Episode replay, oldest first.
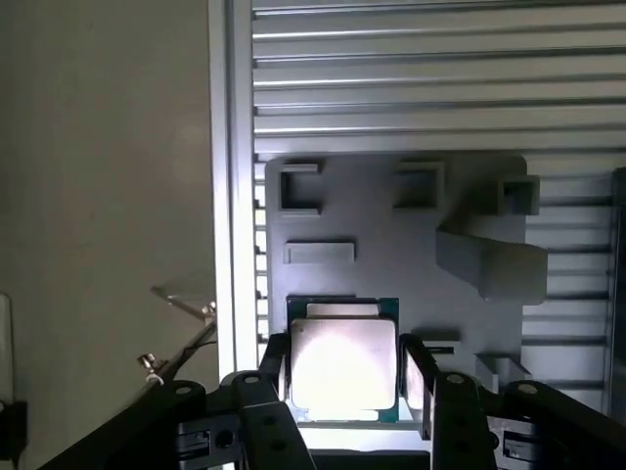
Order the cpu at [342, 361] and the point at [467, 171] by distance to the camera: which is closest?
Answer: The cpu at [342, 361]
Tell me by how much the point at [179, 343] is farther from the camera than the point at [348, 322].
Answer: 1072 mm
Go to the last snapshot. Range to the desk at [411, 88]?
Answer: 315 mm
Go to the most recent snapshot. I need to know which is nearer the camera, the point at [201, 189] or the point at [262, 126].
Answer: The point at [262, 126]
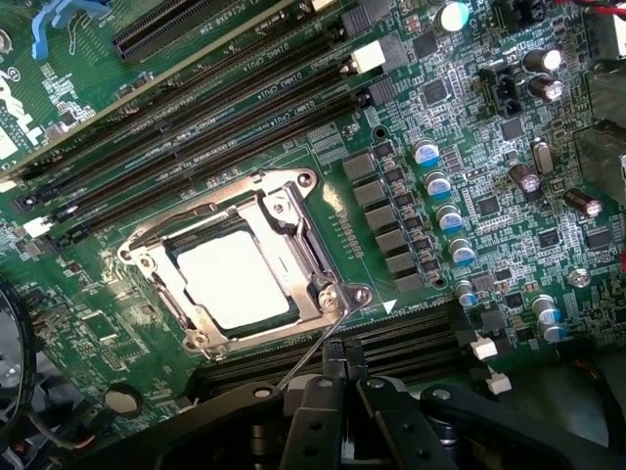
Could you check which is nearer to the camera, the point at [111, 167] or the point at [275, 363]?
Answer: The point at [111, 167]
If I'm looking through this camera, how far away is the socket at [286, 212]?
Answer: 149 mm
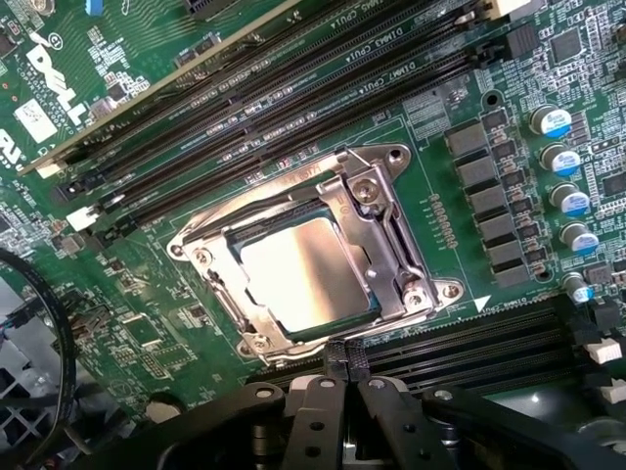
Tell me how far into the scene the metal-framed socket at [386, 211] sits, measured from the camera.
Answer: 132 mm
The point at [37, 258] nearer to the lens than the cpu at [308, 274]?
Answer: No
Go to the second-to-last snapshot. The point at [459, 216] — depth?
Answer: 137 mm
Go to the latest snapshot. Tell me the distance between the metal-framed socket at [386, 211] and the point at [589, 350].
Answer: 84 mm
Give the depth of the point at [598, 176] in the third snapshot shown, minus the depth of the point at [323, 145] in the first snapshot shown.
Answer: -203 mm
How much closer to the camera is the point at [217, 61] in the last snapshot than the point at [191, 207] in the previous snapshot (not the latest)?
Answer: 41 mm
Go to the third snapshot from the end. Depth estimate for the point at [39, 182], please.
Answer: 1222 mm
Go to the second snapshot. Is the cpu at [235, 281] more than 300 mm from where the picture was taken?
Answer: No
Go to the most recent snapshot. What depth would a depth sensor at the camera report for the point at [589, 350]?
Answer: 130 mm
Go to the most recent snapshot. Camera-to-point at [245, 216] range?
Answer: 143 mm
